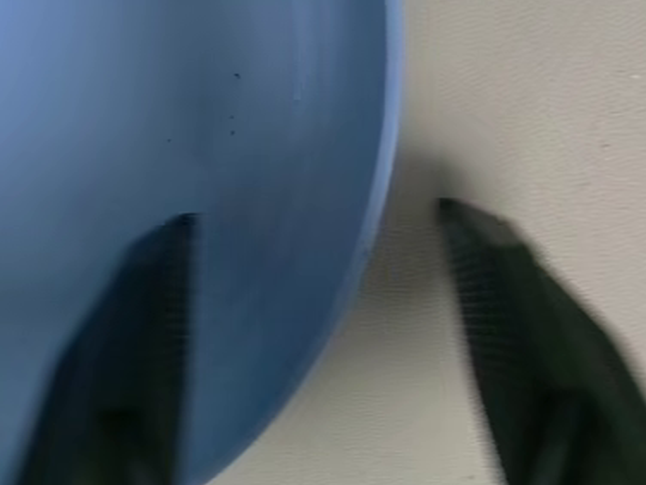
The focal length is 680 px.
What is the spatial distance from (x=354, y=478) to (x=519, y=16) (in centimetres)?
10.8

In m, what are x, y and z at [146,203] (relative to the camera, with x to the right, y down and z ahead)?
(-0.040, -0.009, 0.152)

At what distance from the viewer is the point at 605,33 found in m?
0.128

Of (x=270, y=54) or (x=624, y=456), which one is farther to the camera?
(x=270, y=54)

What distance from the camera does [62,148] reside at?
152 mm

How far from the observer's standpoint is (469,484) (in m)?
0.161

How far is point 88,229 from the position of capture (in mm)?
156

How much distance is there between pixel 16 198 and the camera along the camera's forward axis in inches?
6.12

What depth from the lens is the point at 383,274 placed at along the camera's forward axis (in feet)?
0.493

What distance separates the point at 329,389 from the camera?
0.519 feet

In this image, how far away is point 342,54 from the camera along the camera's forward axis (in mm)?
133

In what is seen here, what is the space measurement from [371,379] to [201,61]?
0.080m

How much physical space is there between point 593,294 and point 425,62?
58 mm

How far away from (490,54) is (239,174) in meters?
0.057

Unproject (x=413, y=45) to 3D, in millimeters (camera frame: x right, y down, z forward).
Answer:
(18, -39, 134)

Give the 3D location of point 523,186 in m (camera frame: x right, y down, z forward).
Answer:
(0.040, -0.011, 0.138)

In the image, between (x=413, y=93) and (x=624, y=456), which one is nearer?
(x=624, y=456)

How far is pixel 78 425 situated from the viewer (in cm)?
7.8

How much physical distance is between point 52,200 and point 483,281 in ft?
0.334

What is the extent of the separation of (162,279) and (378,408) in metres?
0.073
